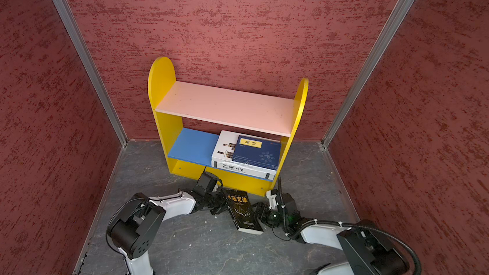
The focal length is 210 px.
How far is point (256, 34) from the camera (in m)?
0.831
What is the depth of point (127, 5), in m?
0.763
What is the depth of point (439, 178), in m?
0.642
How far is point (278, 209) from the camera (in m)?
0.756
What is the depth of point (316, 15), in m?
0.784
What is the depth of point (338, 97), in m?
1.069
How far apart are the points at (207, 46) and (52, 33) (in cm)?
55.2
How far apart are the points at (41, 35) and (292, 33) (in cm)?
88.6
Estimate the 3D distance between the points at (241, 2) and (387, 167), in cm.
83.7
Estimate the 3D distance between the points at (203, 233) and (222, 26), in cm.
82.9
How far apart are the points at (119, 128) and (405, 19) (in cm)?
134.7
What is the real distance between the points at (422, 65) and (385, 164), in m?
0.362
